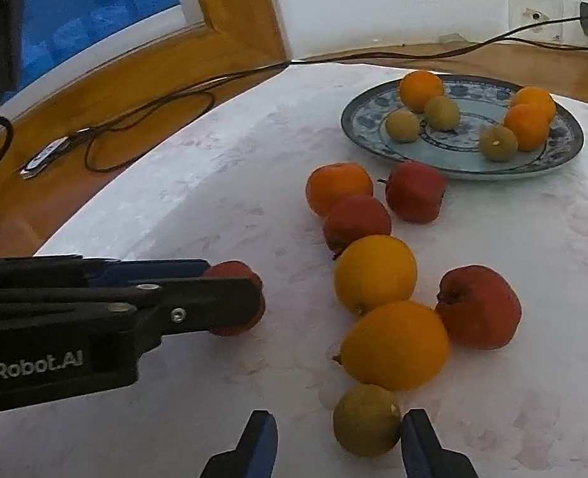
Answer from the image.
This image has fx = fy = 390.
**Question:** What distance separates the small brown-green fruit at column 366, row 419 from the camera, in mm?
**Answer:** 110 millimeters

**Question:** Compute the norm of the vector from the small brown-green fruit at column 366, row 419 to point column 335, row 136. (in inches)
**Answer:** 9.2 inches

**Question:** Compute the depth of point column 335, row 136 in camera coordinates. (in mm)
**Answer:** 298 millimeters

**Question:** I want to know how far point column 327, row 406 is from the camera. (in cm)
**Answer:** 13.8 centimeters

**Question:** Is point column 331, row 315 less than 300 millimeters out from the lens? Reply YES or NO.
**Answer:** YES

